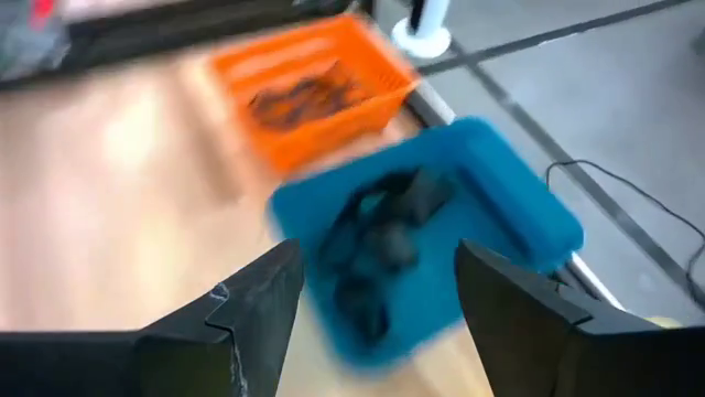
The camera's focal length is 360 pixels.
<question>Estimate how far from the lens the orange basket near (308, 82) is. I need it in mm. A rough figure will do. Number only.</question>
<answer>362</answer>
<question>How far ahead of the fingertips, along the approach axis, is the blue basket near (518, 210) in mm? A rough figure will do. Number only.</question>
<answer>161</answer>
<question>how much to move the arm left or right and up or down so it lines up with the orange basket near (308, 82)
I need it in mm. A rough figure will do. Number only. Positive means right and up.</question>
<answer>-53, 35</answer>
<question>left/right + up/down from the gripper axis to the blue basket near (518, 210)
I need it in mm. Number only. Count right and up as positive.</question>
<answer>120, -53</answer>
